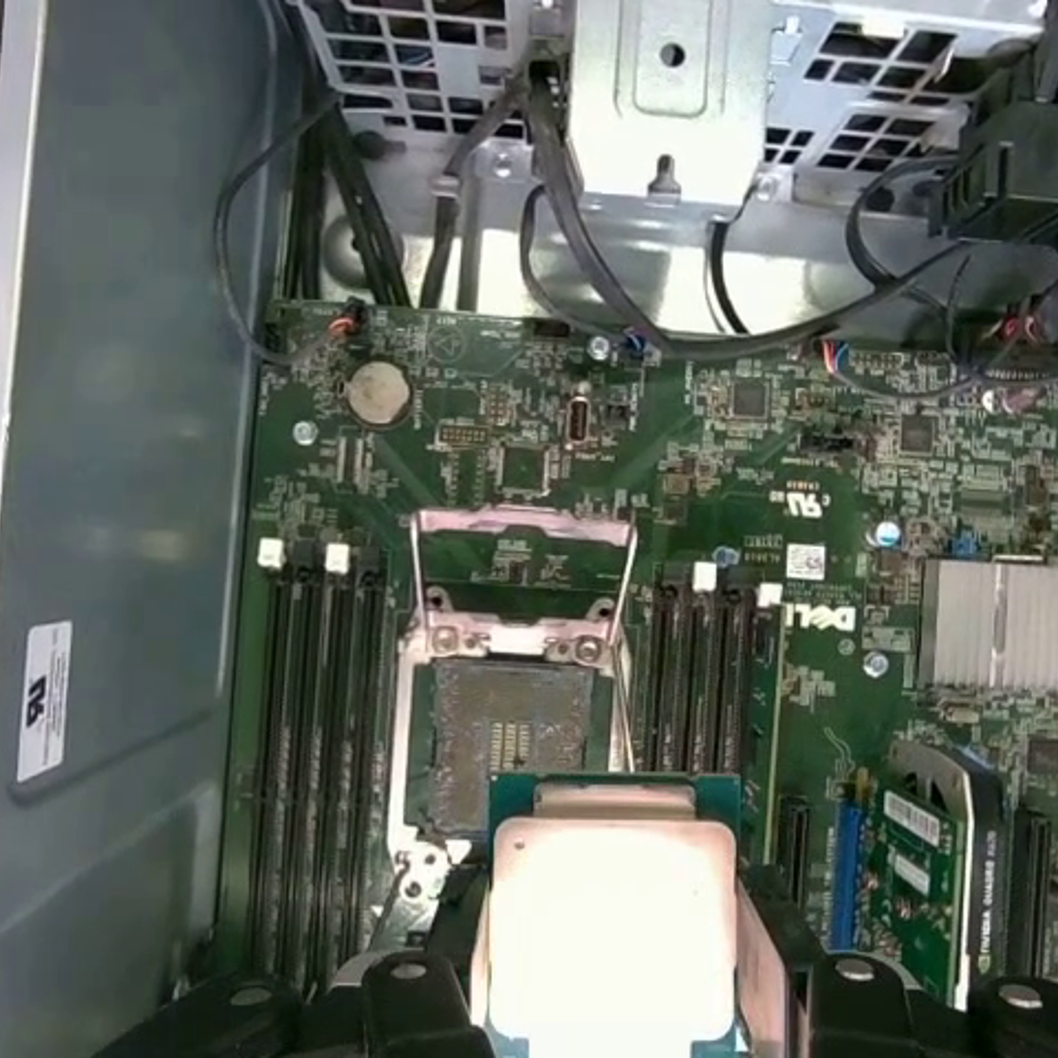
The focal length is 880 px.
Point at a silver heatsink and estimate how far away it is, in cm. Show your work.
Pixel: (995, 616)
Edge pixels: (990, 687), (996, 562)
Size in pixels = sqrt((996 - 990)**2 + (687 - 562)**2) = 125 px
Actual size ~ 4.1 cm
Depth = focal length * actual size / size in pixels = 880 * 4.1 / 125 = 28.9 cm
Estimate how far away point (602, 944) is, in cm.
14.8
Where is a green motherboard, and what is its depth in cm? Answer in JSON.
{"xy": [794, 501], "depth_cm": 29.4}
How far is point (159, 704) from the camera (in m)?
0.231
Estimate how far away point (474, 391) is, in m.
0.290
